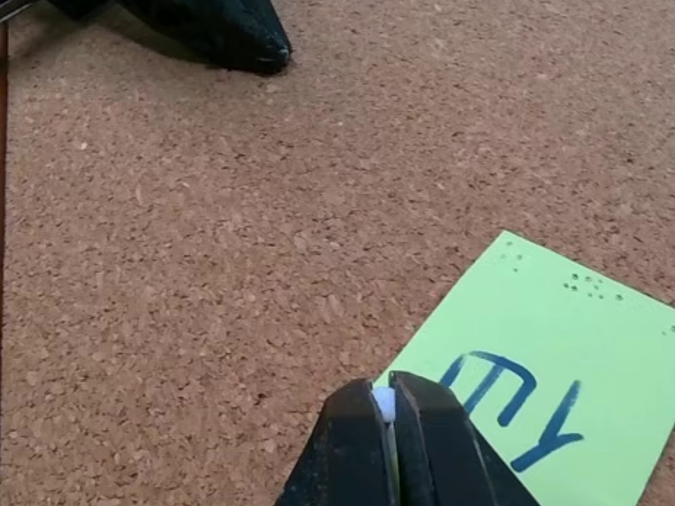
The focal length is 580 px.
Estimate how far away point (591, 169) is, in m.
0.15
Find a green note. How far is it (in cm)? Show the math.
Pixel: (570, 368)
Edges: (401, 351), (652, 468)
Span in pixels = sqrt((652 - 401)^2 + (468 - 351)^2) = 277 px
True span: about 5.2 cm
Distance from the camera = focal length * true span / span in pixels = 580 * 5.2 / 277 = 10.9 cm
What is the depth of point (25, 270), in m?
0.13
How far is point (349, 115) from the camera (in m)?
0.17
